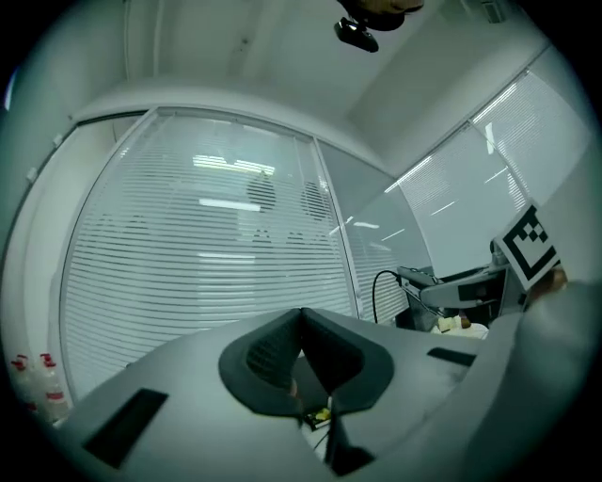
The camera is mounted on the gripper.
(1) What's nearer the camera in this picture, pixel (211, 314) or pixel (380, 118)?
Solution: pixel (211, 314)
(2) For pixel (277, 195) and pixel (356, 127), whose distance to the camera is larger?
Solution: pixel (356, 127)
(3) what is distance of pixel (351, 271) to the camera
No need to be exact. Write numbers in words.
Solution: twenty-seven inches
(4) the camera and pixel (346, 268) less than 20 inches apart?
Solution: no
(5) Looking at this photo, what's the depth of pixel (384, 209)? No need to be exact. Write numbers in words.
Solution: forty-five inches
